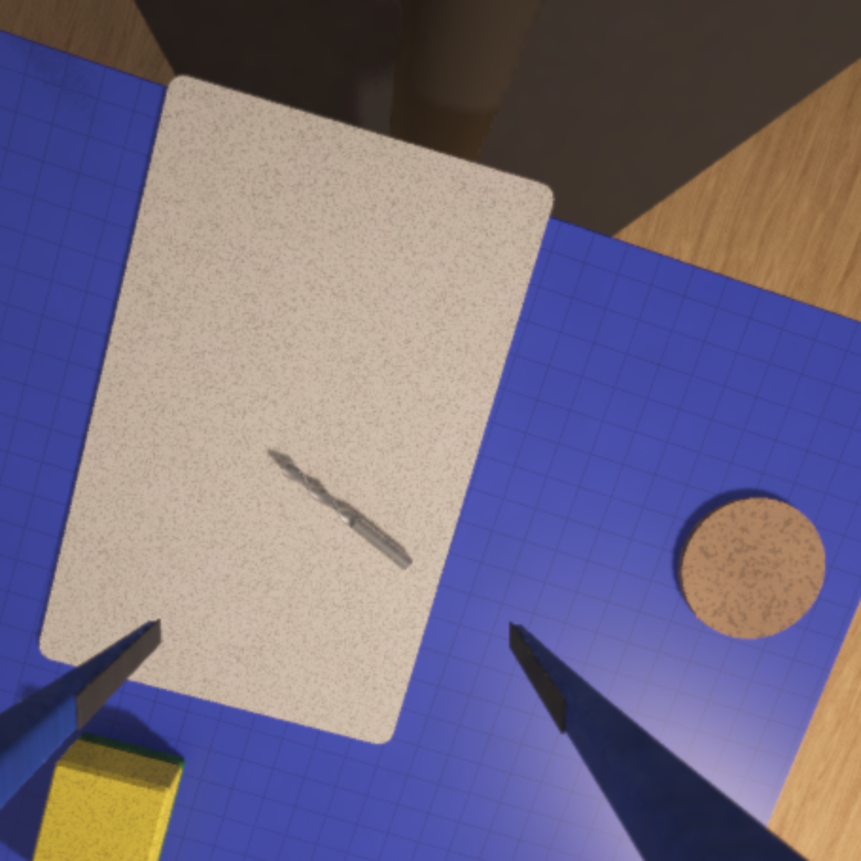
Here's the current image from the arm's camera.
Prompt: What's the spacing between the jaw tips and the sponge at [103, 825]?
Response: 25.6 cm.

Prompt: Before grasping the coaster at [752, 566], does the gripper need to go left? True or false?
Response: False.

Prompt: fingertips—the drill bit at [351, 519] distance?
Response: 14.2 cm.

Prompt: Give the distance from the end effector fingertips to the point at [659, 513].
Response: 23.9 cm.

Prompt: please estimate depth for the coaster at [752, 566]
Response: 27.8 cm.

